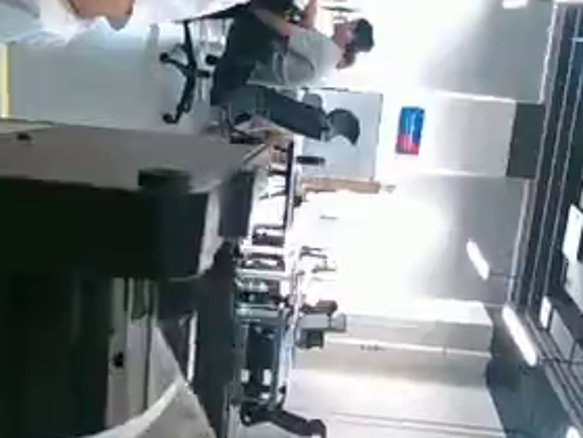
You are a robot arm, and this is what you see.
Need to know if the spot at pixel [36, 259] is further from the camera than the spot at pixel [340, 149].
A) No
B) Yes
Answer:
A)
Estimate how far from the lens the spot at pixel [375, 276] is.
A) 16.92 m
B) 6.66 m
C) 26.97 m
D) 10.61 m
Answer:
B)
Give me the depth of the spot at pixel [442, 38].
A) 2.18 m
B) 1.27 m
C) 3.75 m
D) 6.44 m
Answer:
D)
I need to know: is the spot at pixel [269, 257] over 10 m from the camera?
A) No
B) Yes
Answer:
A)
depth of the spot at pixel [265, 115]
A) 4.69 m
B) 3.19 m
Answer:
A)
